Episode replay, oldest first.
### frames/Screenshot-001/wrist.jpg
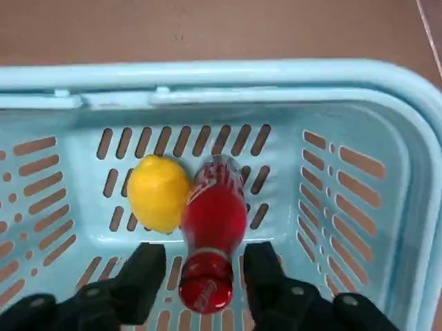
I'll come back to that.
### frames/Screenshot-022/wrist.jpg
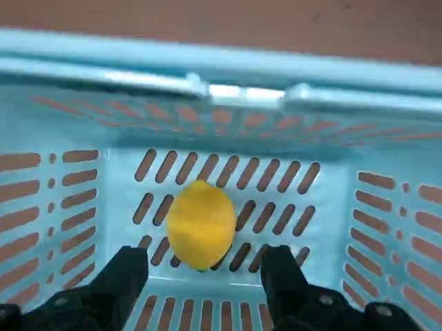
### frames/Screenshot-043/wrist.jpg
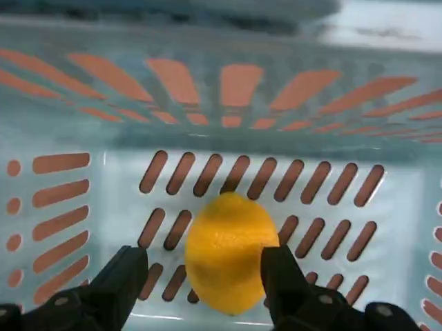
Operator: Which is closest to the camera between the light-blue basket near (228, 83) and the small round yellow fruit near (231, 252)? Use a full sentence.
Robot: Looking at the light-blue basket near (228, 83) and the small round yellow fruit near (231, 252), the camera sits closer to the light-blue basket.
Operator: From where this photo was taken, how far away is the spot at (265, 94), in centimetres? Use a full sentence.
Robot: The depth of the spot at (265, 94) is 8.9 centimeters.
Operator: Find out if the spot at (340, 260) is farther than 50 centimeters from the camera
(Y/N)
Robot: N.
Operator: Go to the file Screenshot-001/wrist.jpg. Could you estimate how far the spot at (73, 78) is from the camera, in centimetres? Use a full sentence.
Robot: Measured from the camera, the spot at (73, 78) is 11.0 centimeters away.
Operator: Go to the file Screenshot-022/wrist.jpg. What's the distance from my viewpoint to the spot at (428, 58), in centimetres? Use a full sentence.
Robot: In camera coordinates, the spot at (428, 58) has a depth of 27.4 centimeters.
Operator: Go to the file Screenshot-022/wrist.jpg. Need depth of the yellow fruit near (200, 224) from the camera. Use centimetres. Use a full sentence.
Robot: Seen from the camera, the yellow fruit near (200, 224) lies at a depth of 23.5 centimeters.
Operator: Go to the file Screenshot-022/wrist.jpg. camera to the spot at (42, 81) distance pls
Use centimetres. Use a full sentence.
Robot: Looking through the camera, the spot at (42, 81) is about 10.7 centimeters away.
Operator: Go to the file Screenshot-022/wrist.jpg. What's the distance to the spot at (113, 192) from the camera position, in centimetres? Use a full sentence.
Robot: The spot at (113, 192) sits 28.2 centimeters from the camera.
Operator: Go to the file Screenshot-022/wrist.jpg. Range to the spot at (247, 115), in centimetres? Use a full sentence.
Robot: The depth at the spot at (247, 115) is 14.2 centimeters.
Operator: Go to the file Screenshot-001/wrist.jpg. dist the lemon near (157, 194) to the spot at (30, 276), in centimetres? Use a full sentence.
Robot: The distance separating the lemon near (157, 194) and the spot at (30, 276) is roughly 13.8 centimeters.
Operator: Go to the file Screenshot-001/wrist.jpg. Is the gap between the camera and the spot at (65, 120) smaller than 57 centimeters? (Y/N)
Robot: Y.
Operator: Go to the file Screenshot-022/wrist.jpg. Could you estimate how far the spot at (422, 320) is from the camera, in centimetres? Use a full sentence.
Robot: The depth at the spot at (422, 320) is 18.3 centimeters.
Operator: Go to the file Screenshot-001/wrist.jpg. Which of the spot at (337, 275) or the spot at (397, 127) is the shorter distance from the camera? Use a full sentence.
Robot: Measured from the camera, the closer of the spot at (337, 275) and the spot at (397, 127) is the spot at (397, 127).
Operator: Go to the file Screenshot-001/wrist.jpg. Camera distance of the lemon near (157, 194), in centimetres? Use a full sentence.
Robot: As far as I can tell, the lemon near (157, 194) is 25.8 centimeters from the camera.
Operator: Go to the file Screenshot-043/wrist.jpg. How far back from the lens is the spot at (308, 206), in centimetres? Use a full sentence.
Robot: The spot at (308, 206) has a depth from the camera of 21.7 centimeters.
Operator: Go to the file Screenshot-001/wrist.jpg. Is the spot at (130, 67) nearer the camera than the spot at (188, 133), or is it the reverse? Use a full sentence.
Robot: Of the two, the spot at (130, 67) and the spot at (188, 133), the one nearest the camera is the spot at (130, 67).
